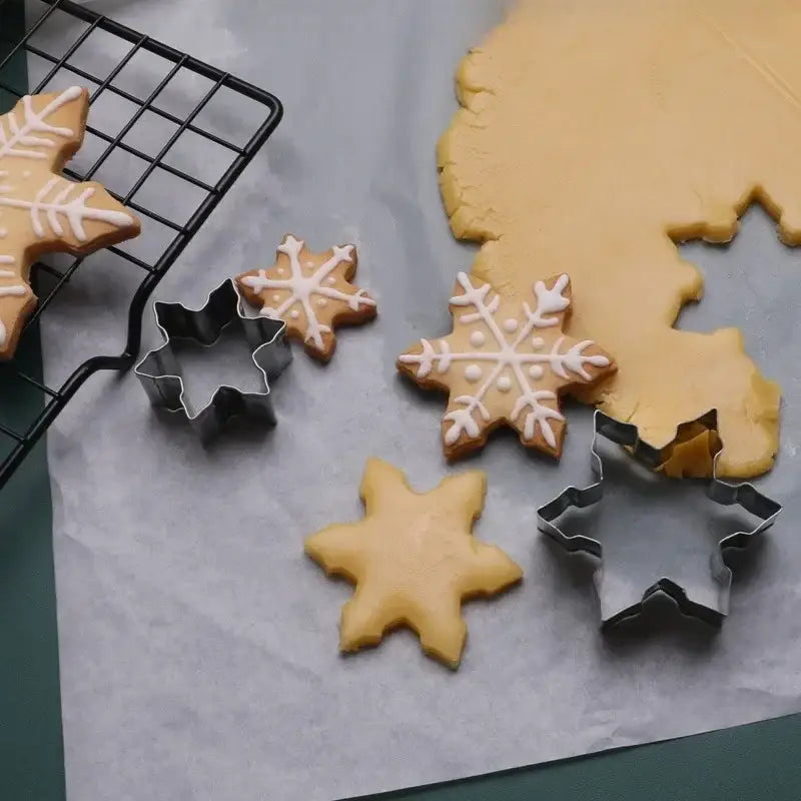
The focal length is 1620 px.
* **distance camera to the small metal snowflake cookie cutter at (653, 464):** 512 mm
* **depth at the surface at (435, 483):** 521 mm
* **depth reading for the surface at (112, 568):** 512 mm
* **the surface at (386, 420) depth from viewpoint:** 531 mm
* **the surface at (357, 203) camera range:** 569 mm
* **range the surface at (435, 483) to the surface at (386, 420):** 27 mm
